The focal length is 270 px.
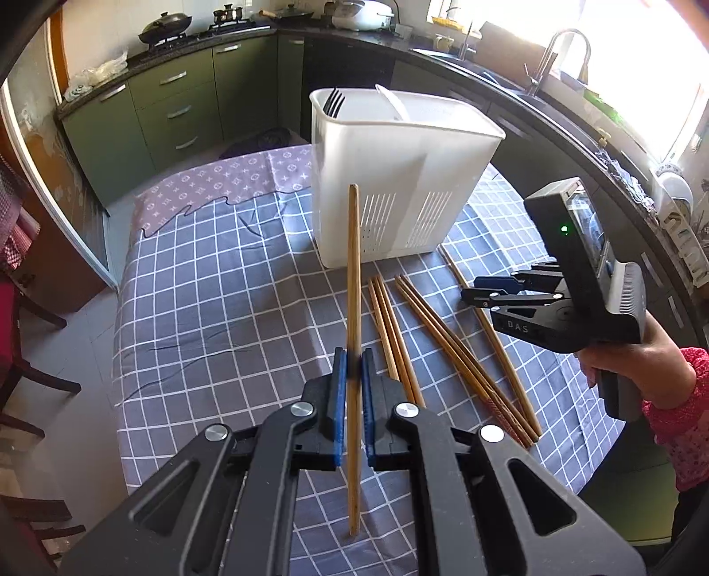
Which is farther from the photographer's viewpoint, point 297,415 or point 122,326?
point 122,326

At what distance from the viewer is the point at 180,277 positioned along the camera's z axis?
245 millimetres

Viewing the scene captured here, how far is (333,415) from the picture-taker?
75 mm

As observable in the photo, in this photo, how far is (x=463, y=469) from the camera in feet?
0.198

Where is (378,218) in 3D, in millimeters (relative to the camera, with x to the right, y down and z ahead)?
(22, -59, 217)

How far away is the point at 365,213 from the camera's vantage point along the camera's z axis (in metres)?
0.207

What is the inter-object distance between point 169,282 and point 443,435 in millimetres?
284

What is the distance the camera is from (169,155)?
119.4 cm

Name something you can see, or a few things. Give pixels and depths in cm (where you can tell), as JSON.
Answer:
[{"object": "sink tap", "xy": [543, 65]}, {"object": "white utensil holder", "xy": [399, 177], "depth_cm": 18.1}, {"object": "black fork", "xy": [333, 103], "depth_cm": 13.9}, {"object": "patterned cloth", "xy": [231, 177], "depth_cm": 32.7}, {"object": "grey-blue checked cloth", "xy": [222, 310], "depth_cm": 23.4}, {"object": "wooden chopstick", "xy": [353, 275], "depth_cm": 12.9}]

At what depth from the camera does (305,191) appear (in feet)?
1.051

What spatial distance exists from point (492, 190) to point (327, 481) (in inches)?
17.89

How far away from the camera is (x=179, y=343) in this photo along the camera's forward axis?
0.212m

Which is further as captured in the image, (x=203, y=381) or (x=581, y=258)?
(x=203, y=381)

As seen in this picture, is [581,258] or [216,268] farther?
[216,268]

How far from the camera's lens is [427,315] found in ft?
0.831

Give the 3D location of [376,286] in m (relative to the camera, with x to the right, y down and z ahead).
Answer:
(0.024, -0.004, 0.264)

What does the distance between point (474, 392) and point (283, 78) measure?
1756 millimetres

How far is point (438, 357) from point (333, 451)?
0.193m
